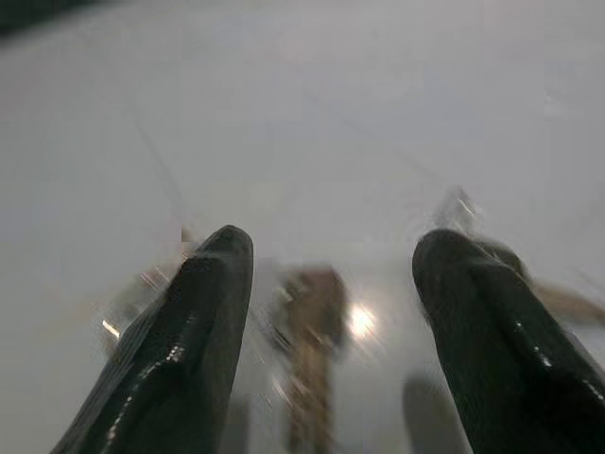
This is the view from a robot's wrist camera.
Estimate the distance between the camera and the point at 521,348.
Approximately 60 millimetres.
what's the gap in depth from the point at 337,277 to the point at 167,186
57 millimetres.
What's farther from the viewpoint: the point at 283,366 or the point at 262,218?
The point at 262,218 is the farther one.
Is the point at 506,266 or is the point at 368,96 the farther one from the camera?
The point at 368,96 is the farther one.
